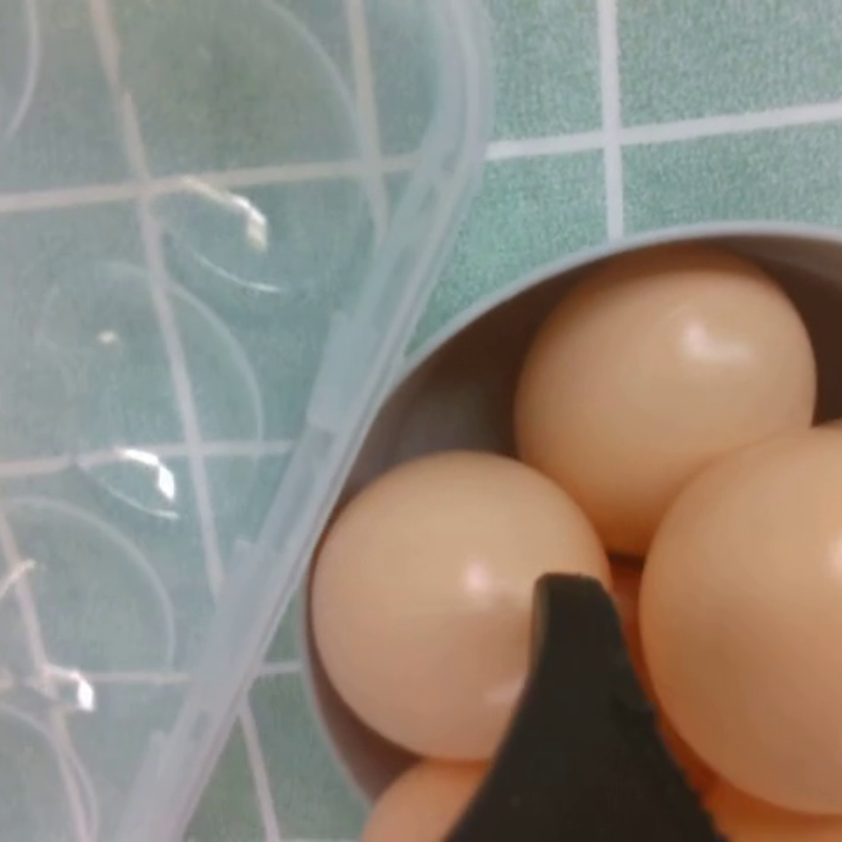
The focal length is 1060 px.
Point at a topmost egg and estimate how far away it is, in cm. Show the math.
Pixel: (674, 360)
Edge pixels: (540, 470), (778, 287)
Size in pixels = sqrt((778 - 540)**2 + (470 - 287)**2) = 300 px
True size ~ 4.3 cm
Distance from the camera = focal length * true size / size in pixels = 1060 * 4.3 / 300 = 15.2 cm
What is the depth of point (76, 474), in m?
0.198
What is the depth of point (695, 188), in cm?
17.6
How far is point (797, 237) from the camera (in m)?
0.146
